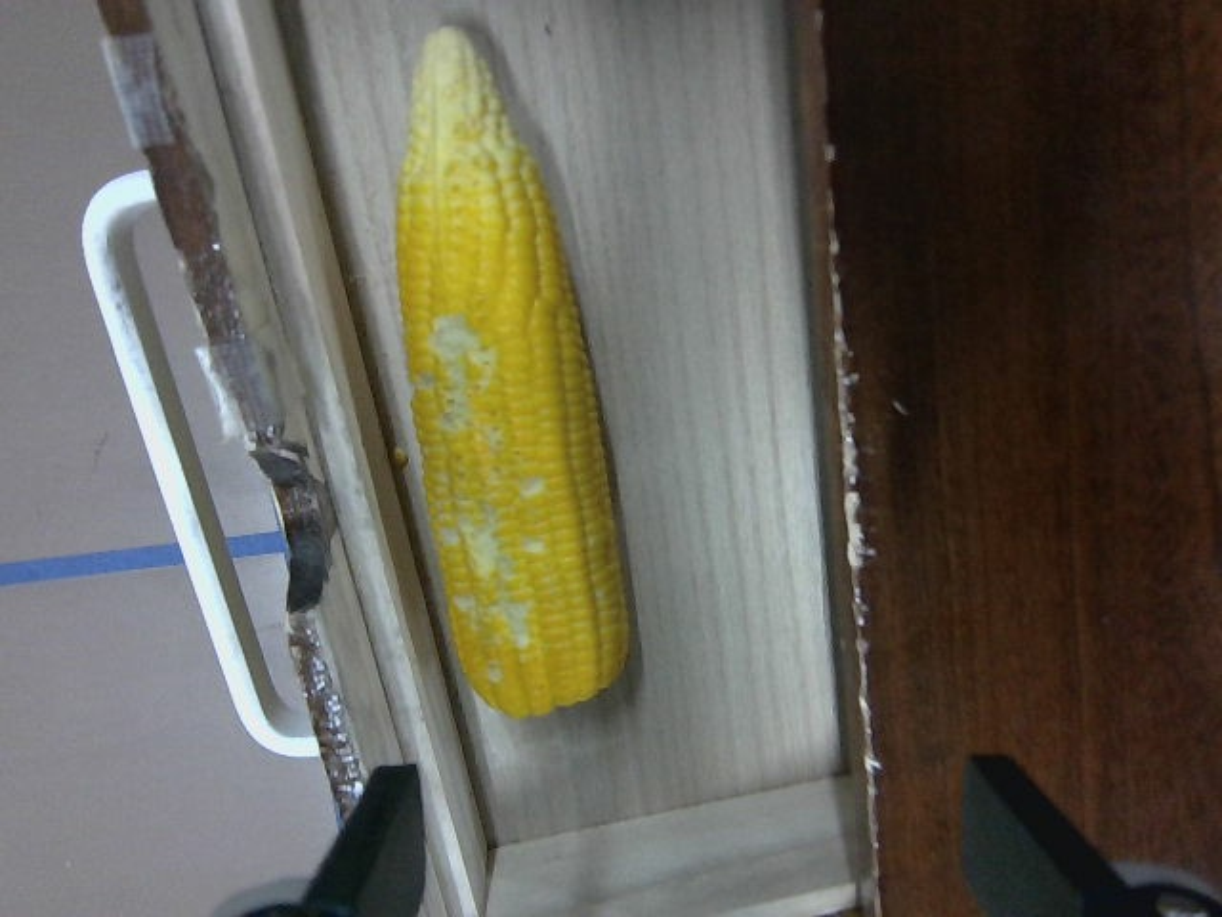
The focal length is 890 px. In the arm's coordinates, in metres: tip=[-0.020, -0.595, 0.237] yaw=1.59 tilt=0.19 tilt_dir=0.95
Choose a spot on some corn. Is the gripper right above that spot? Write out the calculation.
Corn: at (499, 362)
Where the gripper would land: (613, 599)
Error right in the image: about -0.028 m
Error up in the image: about 0.069 m
Image right, in the arm's axes = (cos(yaw), sin(yaw)) = (cos(1.59), sin(1.59)) = (-0.019, 1.000)
Image up, in the arm's axes = (-sin(yaw), cos(yaw)) = (-1.000, -0.019)
Move = error right * image right + error up * image up = -0.028 * (-0.019, 1.000) + 0.069 * (-1.000, -0.019) = (-0.068, -0.029) m
Goal = tip + move = (-0.020, -0.595) + (-0.068, -0.029) = (-0.088, -0.624) m
Length of the move = sqrt((-0.068)^2 + (-0.029)^2) = 0.074 m
Lined up (within 0.02 m)? 0.074 >= 0.02, so no
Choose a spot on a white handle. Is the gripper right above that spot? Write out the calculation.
White handle: at (117, 287)
Where the gripper would land: (613, 599)
Error right in the image: about -0.123 m
Error up in the image: about 0.088 m
Image right, in the arm's axes = (cos(yaw), sin(yaw)) = (cos(1.59), sin(1.59)) = (-0.019, 1.000)
Image up, in the arm's axes = (-sin(yaw), cos(yaw)) = (-1.000, -0.019)
Move = error right * image right + error up * image up = -0.123 * (-0.019, 1.000) + 0.088 * (-1.000, -0.019) = (-0.086, -0.125) m
Goal = tip + move = (-0.020, -0.595) + (-0.086, -0.125) = (-0.106, -0.720) m
Length of the move = sqrt((-0.086)^2 + (-0.125)^2) = 0.152 m
Lined up (within 0.02 m)? 0.152 >= 0.02, so no
